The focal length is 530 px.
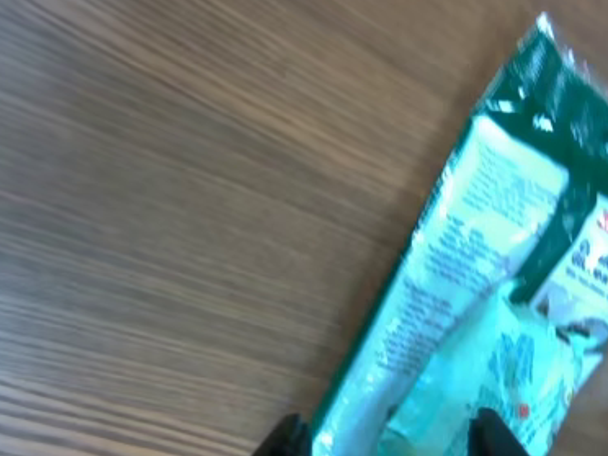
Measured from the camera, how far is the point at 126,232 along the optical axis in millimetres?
208

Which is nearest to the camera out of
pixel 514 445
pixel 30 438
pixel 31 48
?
pixel 514 445

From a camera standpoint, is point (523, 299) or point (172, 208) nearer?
point (172, 208)

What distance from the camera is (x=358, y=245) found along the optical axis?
225mm

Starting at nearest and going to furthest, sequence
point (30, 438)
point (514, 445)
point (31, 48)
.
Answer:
point (514, 445)
point (31, 48)
point (30, 438)

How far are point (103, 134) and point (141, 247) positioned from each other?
42 mm

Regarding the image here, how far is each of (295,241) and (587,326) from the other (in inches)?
5.92

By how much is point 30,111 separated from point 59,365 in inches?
3.61

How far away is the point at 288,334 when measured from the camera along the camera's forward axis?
22.7cm

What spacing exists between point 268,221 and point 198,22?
7.6 centimetres

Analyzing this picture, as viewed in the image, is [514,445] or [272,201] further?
[272,201]

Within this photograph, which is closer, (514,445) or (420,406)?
(514,445)

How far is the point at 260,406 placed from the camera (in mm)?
231

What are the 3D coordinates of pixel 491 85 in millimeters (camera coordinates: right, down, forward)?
(79, -60, 218)

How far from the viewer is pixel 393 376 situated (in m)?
0.223

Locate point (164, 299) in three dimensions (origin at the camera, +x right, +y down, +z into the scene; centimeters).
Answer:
(-5.3, 2.8, 21.5)

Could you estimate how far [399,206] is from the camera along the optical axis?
22.5 cm

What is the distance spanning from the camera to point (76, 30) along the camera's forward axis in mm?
192

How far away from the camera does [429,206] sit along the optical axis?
0.218 metres

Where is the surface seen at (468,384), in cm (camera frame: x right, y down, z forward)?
(6.6, 6.3, 20.3)

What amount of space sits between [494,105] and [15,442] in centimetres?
23.0

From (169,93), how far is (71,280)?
0.076 meters

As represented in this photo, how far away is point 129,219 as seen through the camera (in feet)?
0.679
